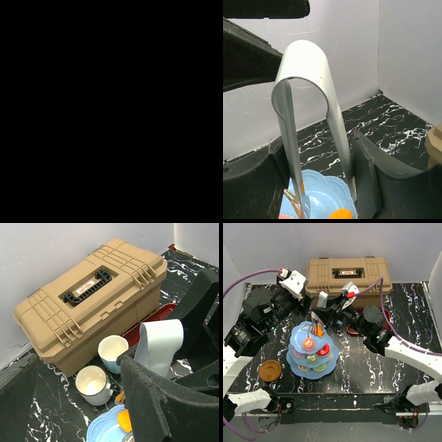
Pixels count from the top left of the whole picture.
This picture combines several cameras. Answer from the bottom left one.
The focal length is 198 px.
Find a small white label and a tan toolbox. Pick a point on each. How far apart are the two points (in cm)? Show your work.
Small white label: pixel (86, 288), depth ≈ 57.6 cm
Tan toolbox: pixel (51, 316), depth ≈ 52.2 cm
Offset across the image ≈ 12.6 cm
Depth offset = 57.6 − 52.2 = 5.4 cm
Distance = √(offset across the image² + depth offset²) = √(12.6² + 5.4²) = 13.7 cm
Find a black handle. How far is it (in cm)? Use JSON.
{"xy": [102, 276], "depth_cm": 56.4}
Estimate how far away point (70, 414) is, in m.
0.580
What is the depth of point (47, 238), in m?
0.613
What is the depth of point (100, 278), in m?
0.587
